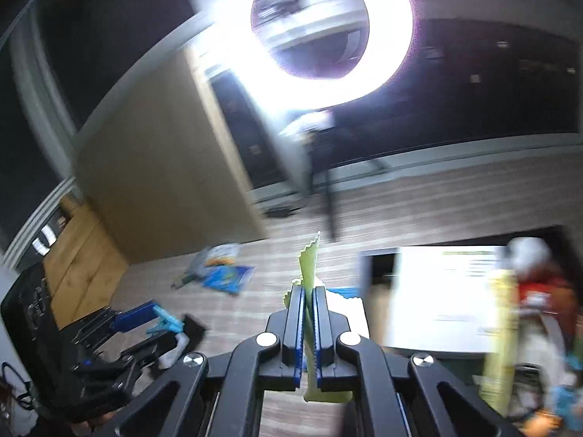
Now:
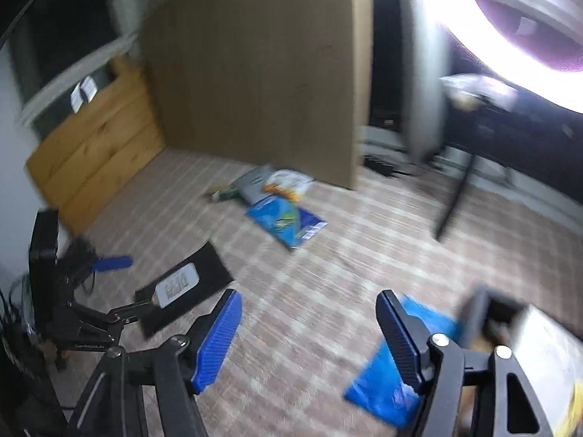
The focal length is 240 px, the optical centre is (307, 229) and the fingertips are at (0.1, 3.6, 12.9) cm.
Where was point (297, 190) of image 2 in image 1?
[230, 255]
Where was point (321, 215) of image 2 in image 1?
[251, 264]
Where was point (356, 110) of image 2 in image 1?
[239, 182]
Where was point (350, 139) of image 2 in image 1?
[244, 204]
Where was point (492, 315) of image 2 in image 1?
[384, 270]
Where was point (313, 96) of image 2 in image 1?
[210, 187]
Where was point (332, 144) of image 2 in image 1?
[236, 214]
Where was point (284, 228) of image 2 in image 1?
[229, 283]
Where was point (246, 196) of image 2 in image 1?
[199, 274]
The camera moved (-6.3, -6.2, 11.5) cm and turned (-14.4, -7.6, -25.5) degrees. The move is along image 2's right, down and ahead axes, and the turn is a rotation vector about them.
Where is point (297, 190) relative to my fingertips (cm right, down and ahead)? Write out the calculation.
Match in image 1: (230, 255)
Lens distortion: too large to triangulate
Depth by eye ≈ 35.7 cm
Right of the camera = (x - centre x) * depth / focal length = (297 - 307) * 35.7 / 240 = -1.5 cm
Down from the camera = (y - centre y) * depth / focal length = (190 - 229) * 35.7 / 240 = -5.8 cm
Offset = (right, down, depth) - fingertips = (-1.5, -5.8, 35.7) - (0.1, 3.6, 12.9) = (-1.6, -9.4, 22.8) cm
Is that point where the fingertips would close? no
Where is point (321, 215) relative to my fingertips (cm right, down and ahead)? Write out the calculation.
Match in image 1: (251, 264)
Lens distortion: too large to triangulate
Depth by eye ≈ 33.0 cm
Right of the camera = (x - centre x) * depth / focal length = (321 - 307) * 33.0 / 240 = 1.9 cm
Down from the camera = (y - centre y) * depth / focal length = (215 - 229) * 33.0 / 240 = -1.9 cm
Offset = (right, down, depth) - fingertips = (1.9, -1.9, 33.0) - (0.1, 3.6, 12.9) = (1.8, -5.5, 20.1) cm
Is that point where the fingertips would close? no
